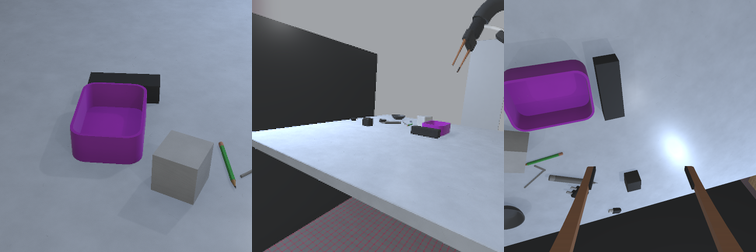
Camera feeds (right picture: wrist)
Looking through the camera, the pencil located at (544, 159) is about 54.3 centimeters away.
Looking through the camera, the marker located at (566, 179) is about 60.1 centimeters away.
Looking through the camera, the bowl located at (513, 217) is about 65.0 centimeters away.
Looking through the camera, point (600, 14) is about 38.3 centimeters away.
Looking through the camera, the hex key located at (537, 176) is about 57.6 centimeters away.
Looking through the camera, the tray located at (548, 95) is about 44.6 centimeters away.
